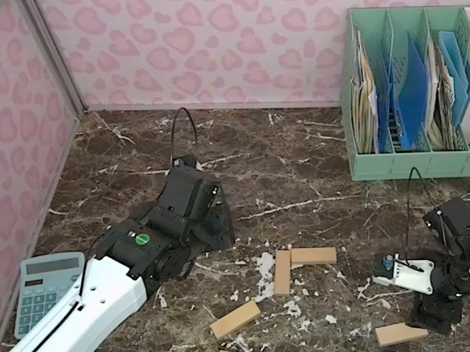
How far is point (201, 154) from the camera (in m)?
1.146
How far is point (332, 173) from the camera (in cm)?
109.8
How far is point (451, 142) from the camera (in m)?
1.058
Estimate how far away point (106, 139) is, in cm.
117.3
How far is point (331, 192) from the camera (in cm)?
106.7
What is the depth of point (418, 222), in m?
1.018
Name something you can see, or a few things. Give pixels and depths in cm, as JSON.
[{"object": "wooden block", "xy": [230, 322], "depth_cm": 87.9}, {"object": "green file organizer", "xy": [423, 94], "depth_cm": 100.2}, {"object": "blue folder in organizer", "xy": [414, 127], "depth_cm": 115.2}]
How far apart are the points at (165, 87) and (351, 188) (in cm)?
54.0
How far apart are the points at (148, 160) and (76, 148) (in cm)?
18.5
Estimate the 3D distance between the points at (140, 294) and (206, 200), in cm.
14.0
